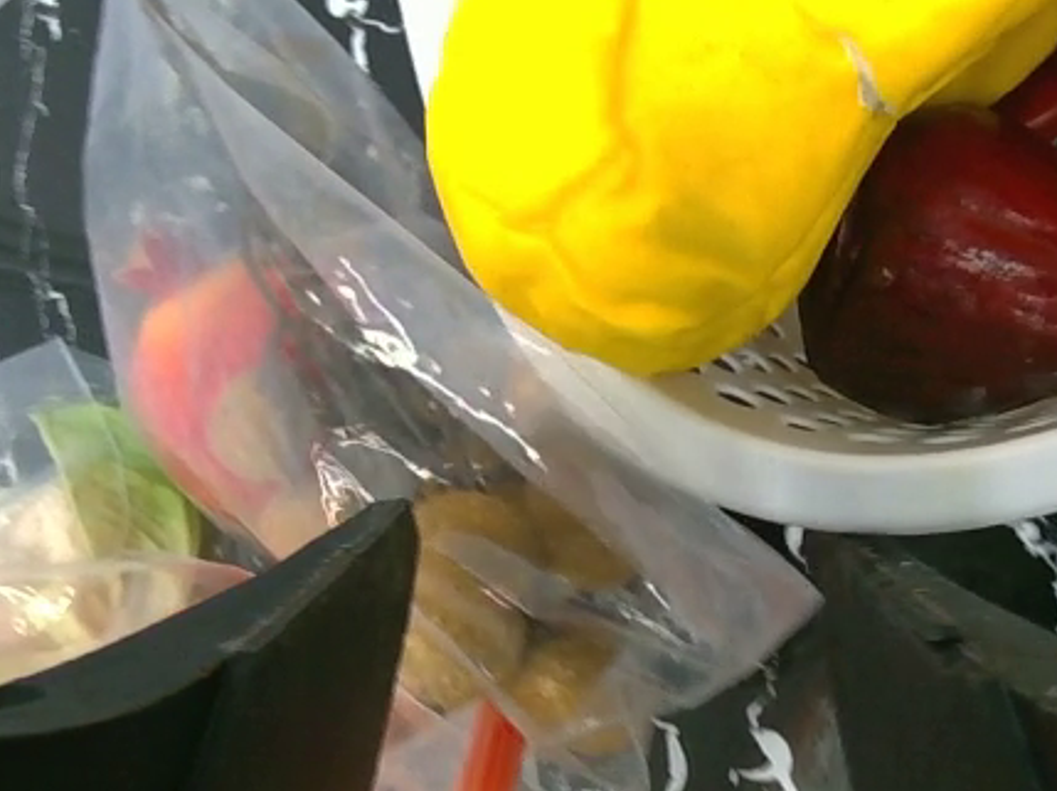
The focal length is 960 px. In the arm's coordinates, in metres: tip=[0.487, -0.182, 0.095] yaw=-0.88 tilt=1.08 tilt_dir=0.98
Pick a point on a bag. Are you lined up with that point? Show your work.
Bag: at (25, 535)
Spot straight below the gripper: (780, 545)
Gap right in the image ≈ -0.163 m
Gap up in the image ≈ -0.001 m
Image right, in the arm's axes = (cos(yaw), sin(yaw)) = (cos(-0.88), sin(-0.88)) = (0.637, -0.771)
Image up, in the arm's axes = (-sin(yaw), cos(yaw)) = (0.771, 0.637)
Move = gap right * image right + gap up * image up = -0.163 * (0.637, -0.771) + (-0.001) * (0.771, 0.637) = (-0.105, 0.125) m
New position = tip + move = (0.487, -0.182) + (-0.105, 0.125) = (0.382, -0.057) m
Distance to move = sqrt((-0.105)^2 + 0.125^2) = 0.163 m
Lined up (within 0.02 m)? 0.163 >= 0.02, so no
